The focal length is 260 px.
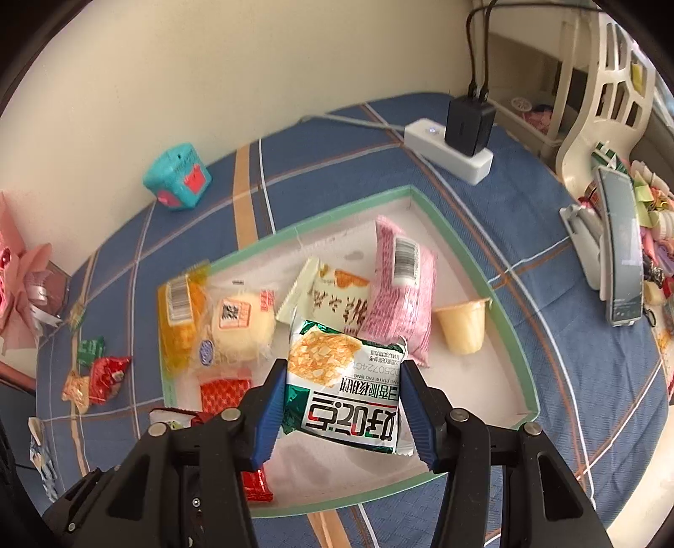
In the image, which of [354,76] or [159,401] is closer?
[159,401]

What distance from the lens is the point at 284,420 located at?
0.104 metres

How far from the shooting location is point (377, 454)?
0.168 m

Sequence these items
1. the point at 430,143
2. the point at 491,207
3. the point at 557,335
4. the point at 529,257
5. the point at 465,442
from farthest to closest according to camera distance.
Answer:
the point at 430,143 > the point at 491,207 > the point at 529,257 > the point at 557,335 > the point at 465,442

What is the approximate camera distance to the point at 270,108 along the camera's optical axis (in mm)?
346

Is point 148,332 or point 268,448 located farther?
point 148,332

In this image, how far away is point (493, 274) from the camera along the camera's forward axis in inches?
8.22

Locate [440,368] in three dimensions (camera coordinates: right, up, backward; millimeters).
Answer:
(77, -56, -186)

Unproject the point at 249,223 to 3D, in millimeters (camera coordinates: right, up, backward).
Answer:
(-110, 87, -287)

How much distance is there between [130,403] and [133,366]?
0.049 metres

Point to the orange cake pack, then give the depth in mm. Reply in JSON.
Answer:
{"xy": [179, 321], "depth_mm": 195}

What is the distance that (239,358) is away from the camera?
0.174 m

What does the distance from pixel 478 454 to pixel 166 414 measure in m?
0.163

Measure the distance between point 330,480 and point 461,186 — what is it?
1.053ft

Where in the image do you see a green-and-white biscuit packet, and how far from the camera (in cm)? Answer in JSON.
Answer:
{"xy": [343, 392], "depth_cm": 11.0}

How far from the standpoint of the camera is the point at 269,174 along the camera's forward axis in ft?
1.047

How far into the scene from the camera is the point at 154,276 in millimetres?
291

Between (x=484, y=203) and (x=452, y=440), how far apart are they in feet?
0.854

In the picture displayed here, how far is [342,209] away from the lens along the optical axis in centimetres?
23.6
